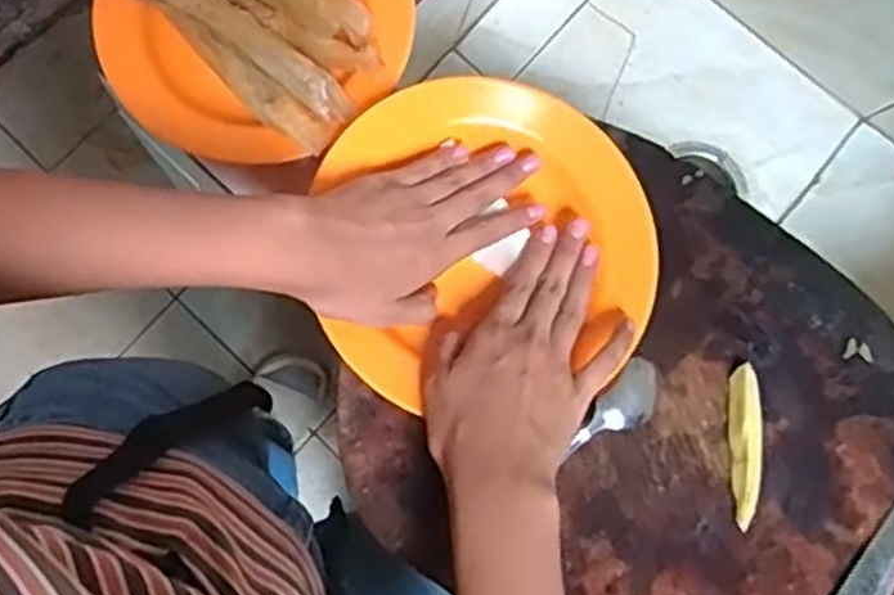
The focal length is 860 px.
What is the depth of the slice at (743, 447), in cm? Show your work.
Endpoints: (738, 365), (747, 532)
Actual size ≈ 10.2 cm
Size in the image = √((747 - 738)² + (532 - 365)²) = 167 px
Depth = focal length × actual size / size in the image = 860 × 10.2 / 167 = 52.5 cm
